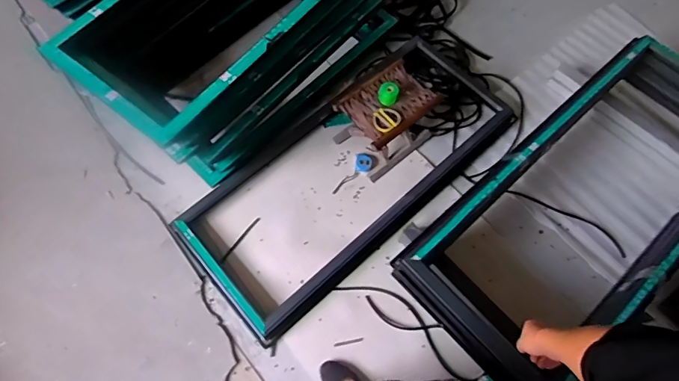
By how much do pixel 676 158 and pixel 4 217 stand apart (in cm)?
257.8

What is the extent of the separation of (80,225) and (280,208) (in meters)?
0.77

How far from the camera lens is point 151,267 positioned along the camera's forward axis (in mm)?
1575

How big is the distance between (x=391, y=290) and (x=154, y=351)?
0.83 metres

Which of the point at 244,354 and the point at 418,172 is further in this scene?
the point at 418,172

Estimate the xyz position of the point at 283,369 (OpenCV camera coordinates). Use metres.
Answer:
(-0.184, 0.591, 1.425)

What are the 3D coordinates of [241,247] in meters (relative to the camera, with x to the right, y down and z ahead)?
(-0.363, 0.211, 1.593)

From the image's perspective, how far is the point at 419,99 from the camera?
1557 millimetres

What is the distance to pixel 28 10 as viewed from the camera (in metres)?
2.14

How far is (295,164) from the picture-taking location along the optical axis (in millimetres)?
1771

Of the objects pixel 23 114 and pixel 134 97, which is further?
pixel 23 114

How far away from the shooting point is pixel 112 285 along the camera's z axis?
1541mm

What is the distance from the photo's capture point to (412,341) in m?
1.45

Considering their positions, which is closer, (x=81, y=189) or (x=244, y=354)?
(x=244, y=354)

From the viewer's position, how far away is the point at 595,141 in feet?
5.69

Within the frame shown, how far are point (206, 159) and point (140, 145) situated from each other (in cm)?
48.5

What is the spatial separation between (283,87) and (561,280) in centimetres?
120.9

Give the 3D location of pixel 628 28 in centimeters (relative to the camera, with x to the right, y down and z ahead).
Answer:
(134.2, -75.5, 200.7)

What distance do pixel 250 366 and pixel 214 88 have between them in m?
0.91

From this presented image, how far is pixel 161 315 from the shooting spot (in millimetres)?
1500

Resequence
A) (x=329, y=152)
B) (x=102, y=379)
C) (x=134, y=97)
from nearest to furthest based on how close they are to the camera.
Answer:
1. (x=102, y=379)
2. (x=134, y=97)
3. (x=329, y=152)

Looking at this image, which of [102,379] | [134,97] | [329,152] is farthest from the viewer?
[329,152]

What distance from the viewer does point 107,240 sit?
5.328 ft
